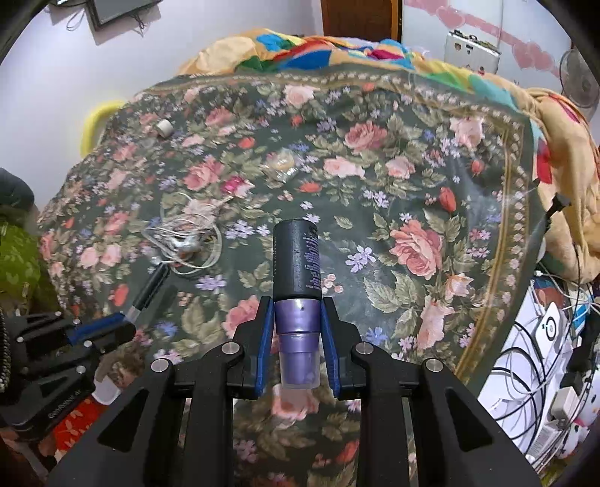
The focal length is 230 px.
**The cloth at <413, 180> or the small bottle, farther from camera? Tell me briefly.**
I'd go with the cloth.

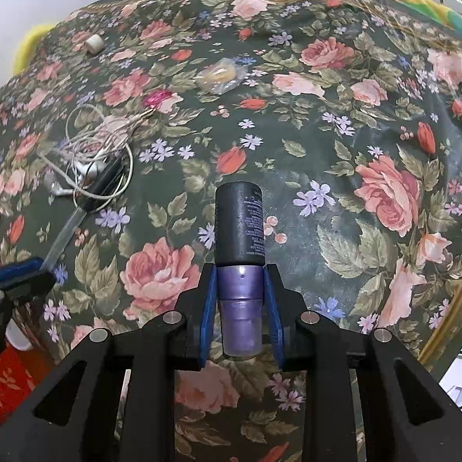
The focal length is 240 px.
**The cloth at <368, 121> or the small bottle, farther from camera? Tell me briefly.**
I'd go with the cloth.

